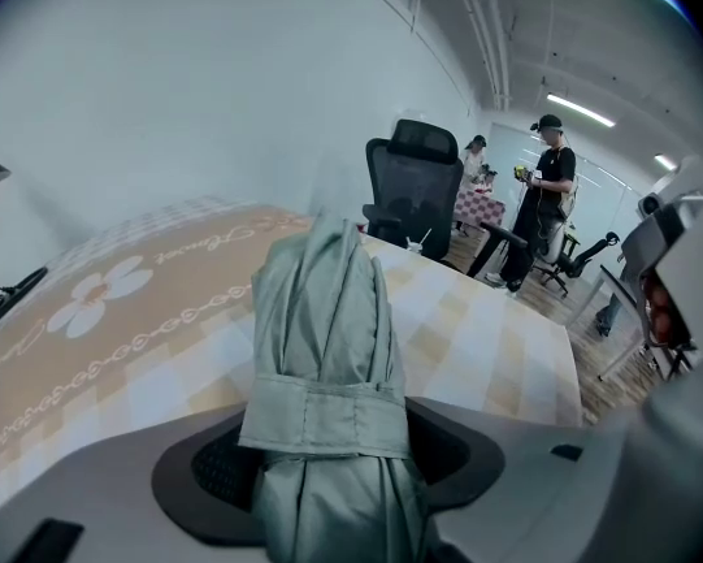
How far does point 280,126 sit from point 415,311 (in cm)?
98.2

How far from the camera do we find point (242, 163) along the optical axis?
0.68 m

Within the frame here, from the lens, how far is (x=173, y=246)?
0.24 metres

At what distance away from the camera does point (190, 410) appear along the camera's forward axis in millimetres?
79

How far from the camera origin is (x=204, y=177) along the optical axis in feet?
1.91

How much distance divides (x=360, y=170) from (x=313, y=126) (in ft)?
1.59

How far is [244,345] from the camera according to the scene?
125mm

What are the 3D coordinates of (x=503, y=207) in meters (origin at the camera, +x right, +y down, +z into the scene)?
(1.642, -0.825, 1.818)

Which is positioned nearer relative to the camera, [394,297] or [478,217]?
[394,297]

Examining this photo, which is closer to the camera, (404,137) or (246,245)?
(246,245)

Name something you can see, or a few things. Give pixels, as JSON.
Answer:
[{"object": "folded green umbrella", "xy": [322, 312]}]

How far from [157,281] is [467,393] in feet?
1.06

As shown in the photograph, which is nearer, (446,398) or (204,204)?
(446,398)

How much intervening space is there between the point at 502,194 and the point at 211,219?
14.545 feet

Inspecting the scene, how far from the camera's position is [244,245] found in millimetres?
257

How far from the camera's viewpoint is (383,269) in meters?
0.23

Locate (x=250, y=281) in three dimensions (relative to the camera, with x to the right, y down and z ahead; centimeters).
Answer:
(-10.5, -0.1, 18.9)

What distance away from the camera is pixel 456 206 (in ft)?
7.04
